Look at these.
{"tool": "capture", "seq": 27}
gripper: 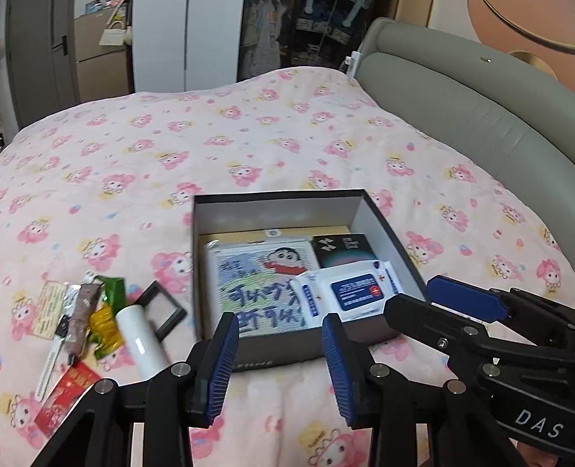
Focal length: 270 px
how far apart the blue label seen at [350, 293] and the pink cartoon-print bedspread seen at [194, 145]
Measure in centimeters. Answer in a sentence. They're about 59.1 cm apart.
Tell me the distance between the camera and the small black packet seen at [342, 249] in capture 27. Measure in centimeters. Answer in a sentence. The small black packet seen at [342, 249] in capture 27 sits about 43.4 cm away.
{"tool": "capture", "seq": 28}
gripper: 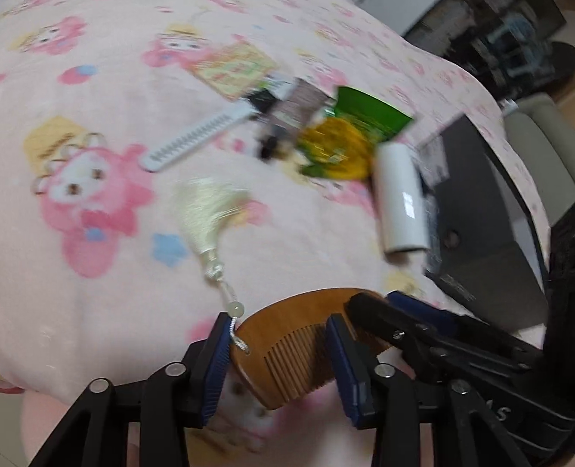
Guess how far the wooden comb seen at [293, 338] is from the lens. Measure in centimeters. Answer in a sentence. I'd estimate 11.2 cm.
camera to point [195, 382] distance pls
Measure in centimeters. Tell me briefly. Looks like 6.9 cm.
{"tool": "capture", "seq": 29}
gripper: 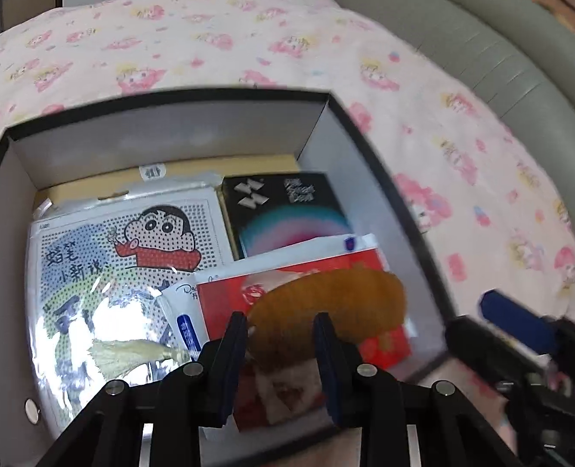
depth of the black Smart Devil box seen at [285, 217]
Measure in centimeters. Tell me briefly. Roughly 21.5 cm from the viewpoint.
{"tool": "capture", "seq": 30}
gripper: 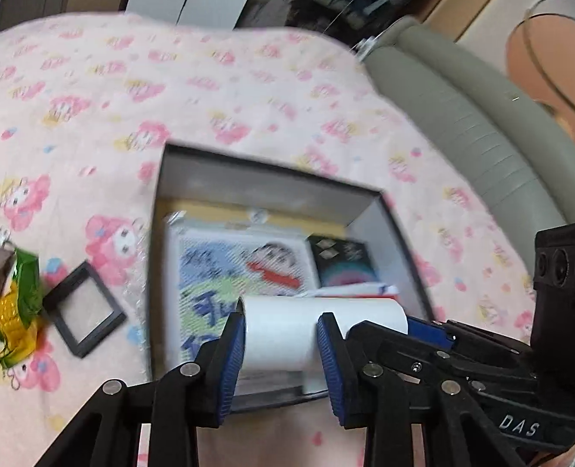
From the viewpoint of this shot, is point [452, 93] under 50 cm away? No
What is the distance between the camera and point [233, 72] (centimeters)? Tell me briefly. Roughly 64.1 cm.
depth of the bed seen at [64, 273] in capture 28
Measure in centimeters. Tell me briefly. Somewhere near 9.1 cm.
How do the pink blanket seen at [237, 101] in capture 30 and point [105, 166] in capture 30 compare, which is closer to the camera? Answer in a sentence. Point [105, 166] in capture 30 is the nearer one.
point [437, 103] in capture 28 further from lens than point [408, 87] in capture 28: Yes
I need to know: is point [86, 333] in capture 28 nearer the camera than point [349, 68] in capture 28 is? Yes
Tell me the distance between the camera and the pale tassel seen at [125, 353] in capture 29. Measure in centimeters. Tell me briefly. Estimated at 13.3 cm.
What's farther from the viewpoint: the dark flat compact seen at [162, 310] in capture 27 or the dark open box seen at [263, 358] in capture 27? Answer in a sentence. The dark flat compact is further.
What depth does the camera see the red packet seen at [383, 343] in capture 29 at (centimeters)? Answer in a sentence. I'd estimate 16.6 cm.
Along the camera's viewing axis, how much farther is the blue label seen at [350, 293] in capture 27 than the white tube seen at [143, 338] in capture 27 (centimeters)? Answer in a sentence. Depth difference is 6.8 cm.
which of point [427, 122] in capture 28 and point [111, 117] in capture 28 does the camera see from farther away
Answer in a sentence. My answer is point [427, 122] in capture 28.
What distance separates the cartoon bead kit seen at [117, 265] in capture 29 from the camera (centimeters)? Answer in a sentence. The cartoon bead kit seen at [117, 265] in capture 29 sits about 15.5 cm away.
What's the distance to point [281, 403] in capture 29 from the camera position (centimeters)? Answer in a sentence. Its depth is about 12.4 cm.
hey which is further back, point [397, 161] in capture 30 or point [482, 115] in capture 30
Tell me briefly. Point [482, 115] in capture 30, by depth.
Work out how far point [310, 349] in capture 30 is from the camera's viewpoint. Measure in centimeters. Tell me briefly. 12.0 cm from the camera.
